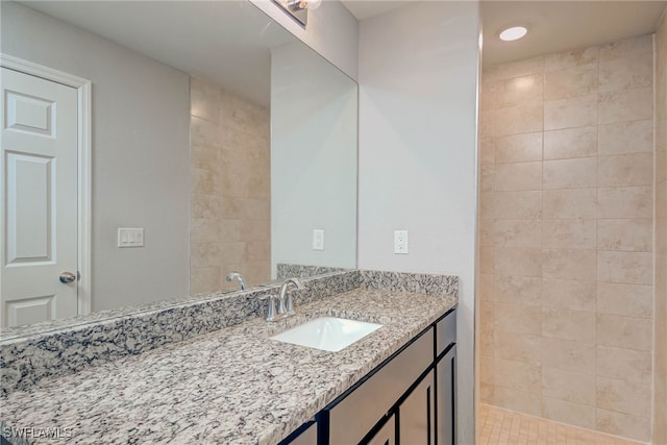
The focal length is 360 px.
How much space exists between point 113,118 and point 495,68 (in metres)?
2.43

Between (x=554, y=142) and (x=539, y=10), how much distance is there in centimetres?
81

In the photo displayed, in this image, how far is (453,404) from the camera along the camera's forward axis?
1.62 metres

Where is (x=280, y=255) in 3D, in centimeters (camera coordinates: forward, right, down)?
(157, -23, 15)

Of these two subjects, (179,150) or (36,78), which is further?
(179,150)

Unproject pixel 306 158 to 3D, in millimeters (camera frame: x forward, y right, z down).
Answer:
(1816, -135, -323)

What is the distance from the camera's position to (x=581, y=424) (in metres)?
2.21

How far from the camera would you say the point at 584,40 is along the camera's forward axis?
2102 millimetres

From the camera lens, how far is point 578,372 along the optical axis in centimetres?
222

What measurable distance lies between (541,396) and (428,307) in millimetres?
1497

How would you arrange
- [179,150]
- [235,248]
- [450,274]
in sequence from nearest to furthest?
[179,150] → [235,248] → [450,274]

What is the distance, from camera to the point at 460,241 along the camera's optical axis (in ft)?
5.49

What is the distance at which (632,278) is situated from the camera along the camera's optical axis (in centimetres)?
207

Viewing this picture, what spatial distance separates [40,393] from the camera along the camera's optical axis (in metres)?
0.71

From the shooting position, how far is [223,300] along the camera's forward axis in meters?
1.18

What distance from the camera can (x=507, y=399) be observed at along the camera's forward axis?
7.95 feet

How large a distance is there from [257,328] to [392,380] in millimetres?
459

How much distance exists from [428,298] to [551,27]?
65.2 inches

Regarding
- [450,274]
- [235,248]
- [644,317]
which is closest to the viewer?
[235,248]

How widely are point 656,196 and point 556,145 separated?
587 mm

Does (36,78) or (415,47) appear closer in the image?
(36,78)

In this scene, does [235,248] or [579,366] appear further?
[579,366]

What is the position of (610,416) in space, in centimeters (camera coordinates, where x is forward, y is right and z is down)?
(213, 165, 116)
